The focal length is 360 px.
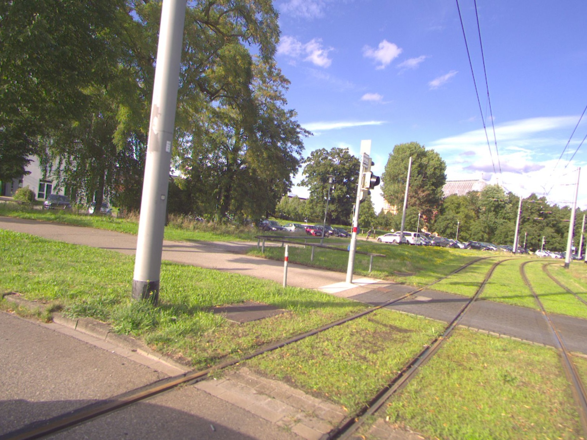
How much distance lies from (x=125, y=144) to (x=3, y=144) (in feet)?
19.0

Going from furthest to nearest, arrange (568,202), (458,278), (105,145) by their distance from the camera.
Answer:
(568,202), (105,145), (458,278)

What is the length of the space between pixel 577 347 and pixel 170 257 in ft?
32.1

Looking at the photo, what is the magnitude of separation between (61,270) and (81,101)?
467cm

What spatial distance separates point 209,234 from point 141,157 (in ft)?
39.0

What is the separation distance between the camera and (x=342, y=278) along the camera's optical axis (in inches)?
419

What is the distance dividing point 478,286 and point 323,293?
7.87m

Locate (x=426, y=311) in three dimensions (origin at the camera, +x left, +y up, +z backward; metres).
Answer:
(-2.79, -1.84, -7.42)

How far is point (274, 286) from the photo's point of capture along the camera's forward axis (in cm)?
769

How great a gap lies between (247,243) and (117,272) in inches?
451

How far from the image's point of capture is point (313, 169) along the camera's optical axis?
6750cm

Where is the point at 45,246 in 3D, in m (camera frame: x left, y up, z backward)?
(6.49, -0.68, -9.69)

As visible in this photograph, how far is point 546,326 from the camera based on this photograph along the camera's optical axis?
7.33 m

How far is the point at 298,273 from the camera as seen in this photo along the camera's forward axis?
10.4m

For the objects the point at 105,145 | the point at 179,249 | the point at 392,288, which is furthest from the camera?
the point at 105,145

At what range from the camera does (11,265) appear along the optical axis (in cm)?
665

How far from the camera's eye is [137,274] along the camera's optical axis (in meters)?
7.11

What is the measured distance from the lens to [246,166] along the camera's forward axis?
24204 millimetres

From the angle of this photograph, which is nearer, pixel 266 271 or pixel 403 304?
pixel 403 304

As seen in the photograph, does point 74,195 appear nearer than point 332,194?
Yes

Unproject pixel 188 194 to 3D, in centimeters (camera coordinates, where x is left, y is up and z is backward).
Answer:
(783, 186, -2751)

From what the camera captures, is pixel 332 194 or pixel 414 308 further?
pixel 332 194

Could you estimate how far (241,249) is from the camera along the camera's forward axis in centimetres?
1537
